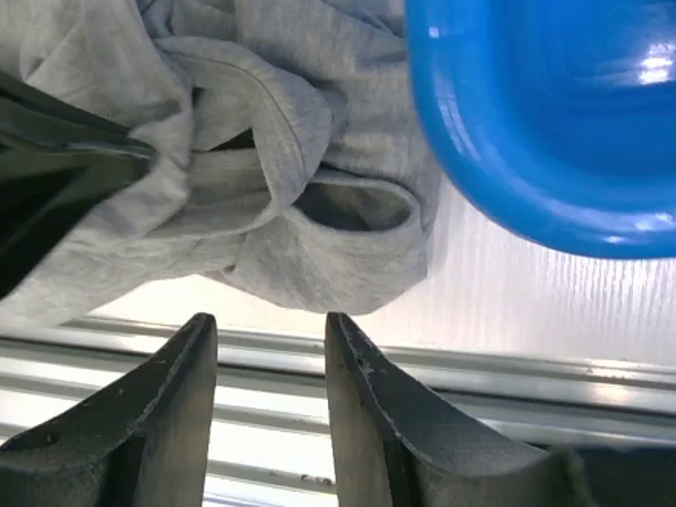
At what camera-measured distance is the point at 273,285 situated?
25.6 cm

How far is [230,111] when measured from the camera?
9.10 inches

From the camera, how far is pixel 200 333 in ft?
0.41

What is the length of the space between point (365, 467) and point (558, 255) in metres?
0.18

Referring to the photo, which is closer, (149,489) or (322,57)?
(149,489)

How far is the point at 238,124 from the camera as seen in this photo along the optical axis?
0.24 m

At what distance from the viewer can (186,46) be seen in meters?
0.21

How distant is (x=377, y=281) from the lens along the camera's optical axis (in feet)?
0.79

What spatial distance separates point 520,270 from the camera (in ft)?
0.83

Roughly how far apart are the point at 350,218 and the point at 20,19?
16.8 centimetres

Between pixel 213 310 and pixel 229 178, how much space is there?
6.9 cm

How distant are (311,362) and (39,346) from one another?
0.501 ft

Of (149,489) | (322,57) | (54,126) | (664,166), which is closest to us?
(149,489)

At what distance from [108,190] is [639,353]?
0.702ft

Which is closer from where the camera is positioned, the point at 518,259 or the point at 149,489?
the point at 149,489

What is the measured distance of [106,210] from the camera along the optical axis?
0.24 metres

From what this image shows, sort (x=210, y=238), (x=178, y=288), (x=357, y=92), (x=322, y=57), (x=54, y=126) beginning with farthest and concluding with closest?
(x=178, y=288) → (x=210, y=238) → (x=357, y=92) → (x=322, y=57) → (x=54, y=126)

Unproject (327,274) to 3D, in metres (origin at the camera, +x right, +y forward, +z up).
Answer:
(-0.005, 0.249, -0.009)

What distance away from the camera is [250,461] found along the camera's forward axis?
292mm

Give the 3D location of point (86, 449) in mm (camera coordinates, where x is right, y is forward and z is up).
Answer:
(-30, 70, -24)

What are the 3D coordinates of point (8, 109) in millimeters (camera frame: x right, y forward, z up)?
(-87, 150, 38)

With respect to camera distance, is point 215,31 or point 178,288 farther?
point 178,288
